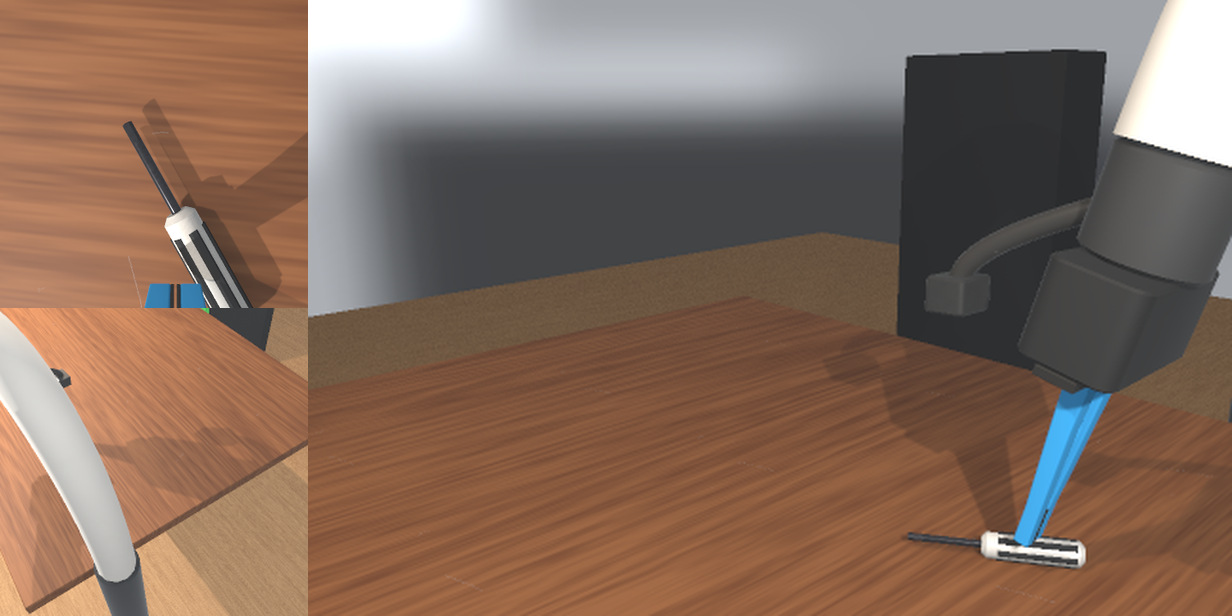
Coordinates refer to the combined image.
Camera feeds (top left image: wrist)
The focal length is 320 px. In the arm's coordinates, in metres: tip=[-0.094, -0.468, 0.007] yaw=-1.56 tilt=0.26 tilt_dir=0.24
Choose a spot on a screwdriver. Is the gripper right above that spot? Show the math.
Screwdriver: pixel (194, 241)
Spot straight below the gripper: (178, 269)
Offset right in the image: about 0.008 m
Offset up in the image: about 0.019 m
Image right, in the arm's axes = (cos(yaw), sin(yaw)) = (cos(-1.56), sin(-1.56)) = (0.011, -1.000)
Image up, in the arm's axes = (-sin(yaw), cos(yaw)) = (1.000, 0.011)
Move = offset right * image right + offset up * image up = 0.008 * (0.011, -1.000) + 0.019 * (1.000, 0.011) = (0.019, -0.008) m
Target = tip + move = (-0.094, -0.468) + (0.019, -0.008) = (-0.075, -0.476) m
Length of the move = sqrt(0.019^2 + (-0.008)^2) = 0.021 m
Lined up (within 0.02 m)? 0.021 >= 0.02, so no
